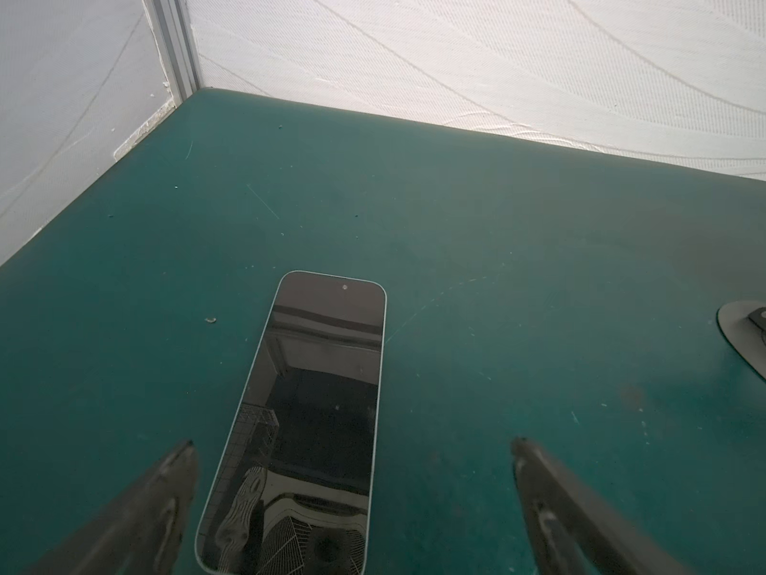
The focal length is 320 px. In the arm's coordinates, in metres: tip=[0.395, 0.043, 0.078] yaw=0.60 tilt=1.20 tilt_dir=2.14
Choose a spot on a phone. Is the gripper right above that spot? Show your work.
Phone: at (284, 520)
Where the gripper would land: (338, 505)
Error right in the picture ≈ -0.023 m
Error up in the picture ≈ -0.005 m
Picture right, in the arm's axes = (cos(yaw), sin(yaw)) = (cos(0.60), sin(0.60)) = (0.825, 0.565)
Picture up, in the arm's axes = (-sin(yaw), cos(yaw)) = (-0.565, 0.825)
Move = error right · picture right + error up · picture up = -0.023 · (0.825, 0.565) + (-0.005) · (-0.565, 0.825) = (-0.016, -0.017) m
Target = tip + move = (0.395, 0.043) + (-0.016, -0.017) = (0.379, 0.026) m
Distance to move = √((-0.016)² + (-0.017)²) = 0.023 m
Lined up (within 0.02 m)? 0.023 ≥ 0.02, so no
